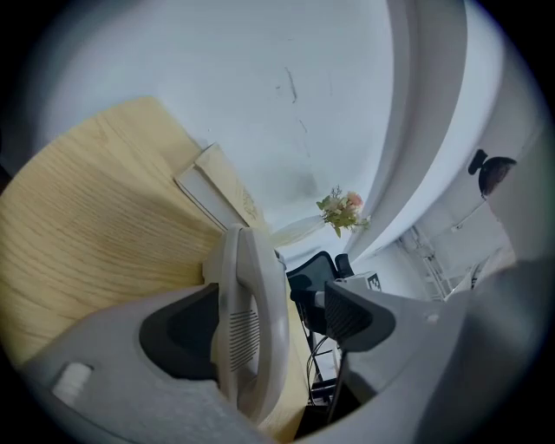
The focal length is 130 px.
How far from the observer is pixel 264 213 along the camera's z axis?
0.537 m

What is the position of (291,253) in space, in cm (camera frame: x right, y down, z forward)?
(12.1, 26.6, 103.0)

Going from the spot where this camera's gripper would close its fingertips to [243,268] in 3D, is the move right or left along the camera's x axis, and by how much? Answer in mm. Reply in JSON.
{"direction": "left", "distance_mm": 36}

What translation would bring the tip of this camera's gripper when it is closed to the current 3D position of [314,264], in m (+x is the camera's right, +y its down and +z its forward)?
(0.309, 0.314, 0.940)

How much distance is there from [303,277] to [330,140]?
943mm

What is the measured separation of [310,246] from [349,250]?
116.0 centimetres

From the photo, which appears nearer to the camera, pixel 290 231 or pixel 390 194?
pixel 290 231

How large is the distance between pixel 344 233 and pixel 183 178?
119.7 centimetres

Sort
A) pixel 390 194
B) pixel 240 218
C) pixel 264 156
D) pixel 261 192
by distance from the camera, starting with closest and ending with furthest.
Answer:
pixel 240 218 < pixel 264 156 < pixel 261 192 < pixel 390 194

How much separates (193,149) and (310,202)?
479mm

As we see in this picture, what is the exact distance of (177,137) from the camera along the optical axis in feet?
0.623

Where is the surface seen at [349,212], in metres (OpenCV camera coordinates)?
(0.234, -0.027, 0.387)

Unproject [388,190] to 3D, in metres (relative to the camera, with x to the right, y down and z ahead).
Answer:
(0.705, -0.190, 0.665)

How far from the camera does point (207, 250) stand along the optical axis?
0.564 feet

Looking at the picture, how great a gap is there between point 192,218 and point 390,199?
999 millimetres

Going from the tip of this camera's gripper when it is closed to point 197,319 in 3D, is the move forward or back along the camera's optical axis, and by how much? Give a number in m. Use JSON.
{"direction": "back", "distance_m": 0.060}

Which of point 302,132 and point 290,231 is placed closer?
point 302,132

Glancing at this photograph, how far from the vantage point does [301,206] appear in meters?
0.577

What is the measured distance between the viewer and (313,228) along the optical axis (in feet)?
1.462

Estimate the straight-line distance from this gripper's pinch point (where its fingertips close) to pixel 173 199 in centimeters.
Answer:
16.7

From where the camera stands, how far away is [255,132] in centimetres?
28.0

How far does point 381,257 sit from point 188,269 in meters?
3.457

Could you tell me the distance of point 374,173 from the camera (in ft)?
1.741

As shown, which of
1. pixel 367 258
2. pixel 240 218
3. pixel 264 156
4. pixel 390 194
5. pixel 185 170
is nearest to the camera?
pixel 185 170

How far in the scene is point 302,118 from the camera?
0.279 m

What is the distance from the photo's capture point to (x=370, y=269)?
2.414 meters
